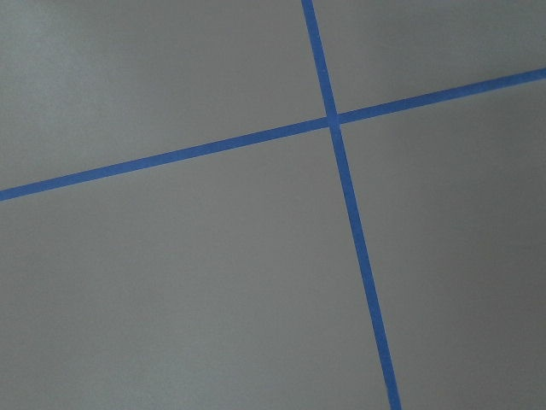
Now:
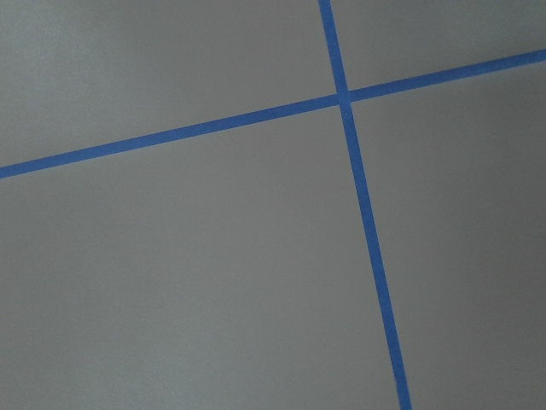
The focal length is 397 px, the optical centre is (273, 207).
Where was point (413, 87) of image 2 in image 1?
[397, 110]
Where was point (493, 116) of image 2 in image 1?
[473, 135]
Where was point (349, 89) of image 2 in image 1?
[338, 112]
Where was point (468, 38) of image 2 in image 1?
[448, 64]
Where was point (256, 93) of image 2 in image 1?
[252, 117]
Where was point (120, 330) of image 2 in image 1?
[125, 340]
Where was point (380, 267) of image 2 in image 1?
[370, 278]
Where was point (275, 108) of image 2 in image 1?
[270, 131]
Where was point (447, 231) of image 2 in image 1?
[432, 244]
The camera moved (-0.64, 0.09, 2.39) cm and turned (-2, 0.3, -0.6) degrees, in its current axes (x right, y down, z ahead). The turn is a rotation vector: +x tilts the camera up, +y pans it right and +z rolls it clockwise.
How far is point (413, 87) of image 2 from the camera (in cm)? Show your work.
Same point in image 1: (397, 110)
Lens distortion: small
Without the rotation = (397, 110) rotated by (2, -0.3, 0.6) degrees = (397, 97)
Shift in x = 397 − 413 = -16 px
Pixels from centre = 397 − 273 = 124 px
Depth = (focal length × move right − pixels from centre × move ahead) ÷ shift = (397 × (-0.64) − 124 × 2.39) ÷ (-16) = (-254.08 − 296.36) ÷ (-16) = -550.44 ÷ (-16) = 34.4 cm
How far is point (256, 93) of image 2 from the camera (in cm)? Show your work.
Same point in image 1: (252, 117)
Lens distortion: small
Without the rotation = (252, 117) rotated by (2, -0.3, 0.6) degrees = (251, 102)
Shift in y = 102 − 93 = 9 px, too small to triangulate
Depth ≈ 34.8 cm
